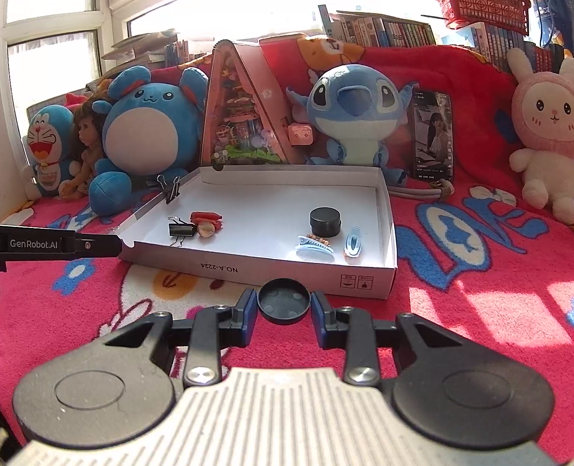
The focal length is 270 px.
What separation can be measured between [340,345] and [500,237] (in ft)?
0.985

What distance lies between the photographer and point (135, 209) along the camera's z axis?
0.406 meters

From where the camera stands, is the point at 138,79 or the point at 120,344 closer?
the point at 120,344

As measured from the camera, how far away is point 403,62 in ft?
1.313

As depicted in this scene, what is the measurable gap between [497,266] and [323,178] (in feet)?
0.895

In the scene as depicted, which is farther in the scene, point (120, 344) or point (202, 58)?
point (202, 58)

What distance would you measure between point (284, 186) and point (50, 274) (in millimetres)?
371

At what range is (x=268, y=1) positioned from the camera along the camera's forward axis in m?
0.560

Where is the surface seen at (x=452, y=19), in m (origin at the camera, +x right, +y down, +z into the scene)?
(0.344, -0.435, 0.361)

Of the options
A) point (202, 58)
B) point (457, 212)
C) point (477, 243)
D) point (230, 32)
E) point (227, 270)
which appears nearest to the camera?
point (227, 270)

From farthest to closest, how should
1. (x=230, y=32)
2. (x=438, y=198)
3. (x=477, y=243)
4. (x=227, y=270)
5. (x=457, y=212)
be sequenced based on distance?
(x=230, y=32) > (x=438, y=198) > (x=457, y=212) > (x=477, y=243) > (x=227, y=270)

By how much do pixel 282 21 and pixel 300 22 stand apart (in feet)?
0.157

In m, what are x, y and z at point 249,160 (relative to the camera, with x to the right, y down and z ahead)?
(-0.063, -0.121, 0.446)

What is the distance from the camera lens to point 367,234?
30.1 cm

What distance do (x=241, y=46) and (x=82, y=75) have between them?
695mm

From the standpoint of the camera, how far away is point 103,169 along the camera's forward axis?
434 millimetres

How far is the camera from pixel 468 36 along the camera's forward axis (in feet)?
1.107

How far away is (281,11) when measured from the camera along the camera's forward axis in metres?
0.568

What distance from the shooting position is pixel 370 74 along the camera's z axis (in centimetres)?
33.8

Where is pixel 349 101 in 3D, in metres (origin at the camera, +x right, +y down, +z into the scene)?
(0.086, -0.181, 0.344)

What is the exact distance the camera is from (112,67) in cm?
70.2

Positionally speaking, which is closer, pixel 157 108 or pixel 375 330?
pixel 375 330

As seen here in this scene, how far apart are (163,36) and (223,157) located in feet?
1.212
